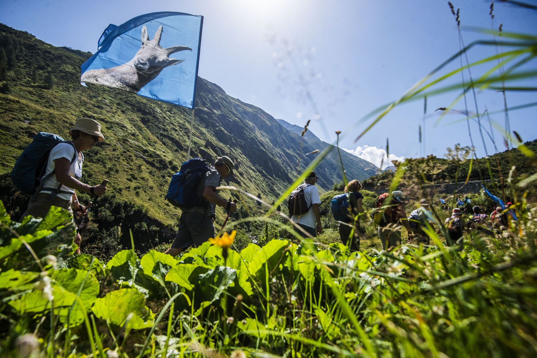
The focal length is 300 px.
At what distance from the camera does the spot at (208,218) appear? The camera is 10.7 feet from the spot at (208,218).
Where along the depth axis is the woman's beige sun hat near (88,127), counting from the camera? It's about 8.9 feet away.
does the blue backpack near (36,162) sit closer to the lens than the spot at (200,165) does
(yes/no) Yes
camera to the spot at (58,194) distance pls 8.0 feet or so.
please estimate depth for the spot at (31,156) I'd estimate 7.9 feet.
